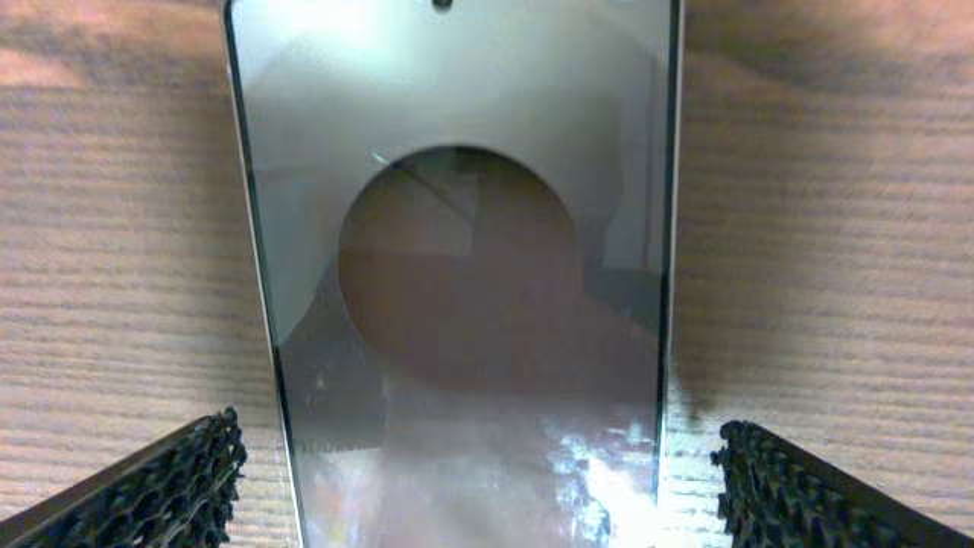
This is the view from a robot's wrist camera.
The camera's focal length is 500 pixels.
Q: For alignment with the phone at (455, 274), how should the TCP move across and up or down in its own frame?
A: 0.006 meters to the left and 0.029 meters up
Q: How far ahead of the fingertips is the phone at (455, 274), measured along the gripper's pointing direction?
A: Approx. 0.017 meters
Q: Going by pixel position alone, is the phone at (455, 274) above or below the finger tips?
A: Above
